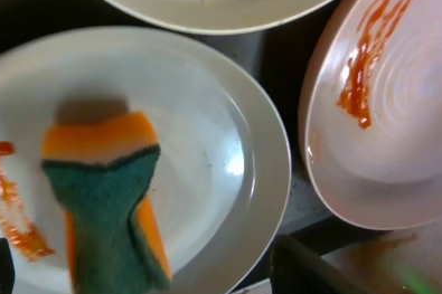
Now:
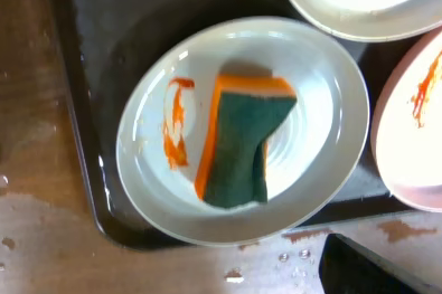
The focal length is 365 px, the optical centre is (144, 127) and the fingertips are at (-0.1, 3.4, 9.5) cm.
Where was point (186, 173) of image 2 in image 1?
[55, 262]
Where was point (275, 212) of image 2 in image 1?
[190, 287]
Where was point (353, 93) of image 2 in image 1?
[255, 108]
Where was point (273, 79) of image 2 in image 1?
[128, 118]
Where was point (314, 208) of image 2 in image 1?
[245, 270]
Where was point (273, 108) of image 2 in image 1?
[124, 175]
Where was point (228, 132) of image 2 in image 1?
[76, 218]
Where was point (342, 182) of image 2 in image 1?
[276, 228]
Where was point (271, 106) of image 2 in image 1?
[118, 174]
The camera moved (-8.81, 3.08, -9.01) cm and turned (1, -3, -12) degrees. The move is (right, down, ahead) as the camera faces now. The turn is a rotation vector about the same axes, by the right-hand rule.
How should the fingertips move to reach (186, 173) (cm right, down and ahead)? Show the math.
In image 1: (55, 262)
Lens distortion: small
With the camera's turn undone = (55, 262) rotated by (-1, 3, 12) degrees = (48, 248)
Shift in x = 48 − 186 = -138 px
Pixels from centre = 48 − 144 = -96 px
Depth = (focal length × move right − pixels from centre × move ahead) ÷ shift = (365 × (-8.81) − (-96) × (-9.01)) ÷ (-138) = (-3215.65 − 864.96) ÷ (-138) = -4080.61 ÷ (-138) = 29.6 cm
Right of the camera = (x − centre x) × depth ÷ focal length = (186 − 144) × 29.6 ÷ 365 = 3.4 cm
Down from the camera = (y − centre y) × depth ÷ focal length = (173 − 127) × 29.6 ÷ 365 = 3.7 cm
Offset = (right, down, depth) − fingertips = (3.4, 3.7, 29.6) − (-0.1, 3.4, 9.5) = (3.5, 0.3, 20.1) cm
Would closing now pinch that exact spot? no
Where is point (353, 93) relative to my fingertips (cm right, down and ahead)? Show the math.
In image 1: (255, 108)
Lens distortion: small
With the camera's turn undone = (255, 108) rotated by (-1, 3, 12) degrees = (277, 140)
Shift in x = 277 − 353 = -76 px
Pixels from centre = 277 − 144 = 133 px
Depth = (focal length × move right − pixels from centre × move ahead) ÷ shift = (365 × (-8.81) − 133 × (-9.01)) ÷ (-76) = (-3215.65 − (-1198.33)) ÷ (-76) = -2017.32 ÷ (-76) = 26.5 cm
Right of the camera = (x − centre x) × depth ÷ focal length = (353 − 144) × 26.5 ÷ 365 = 15.2 cm
Down from the camera = (y − centre y) × depth ÷ focal length = (93 − 127) × 26.5 ÷ 365 = -2.5 cm
Offset = (right, down, depth) − fingertips = (15.2, -2.5, 26.5) − (-0.1, 3.4, 9.5) = (15.3, -5.9, 17.0) cm
Would closing now pinch that exact spot? no
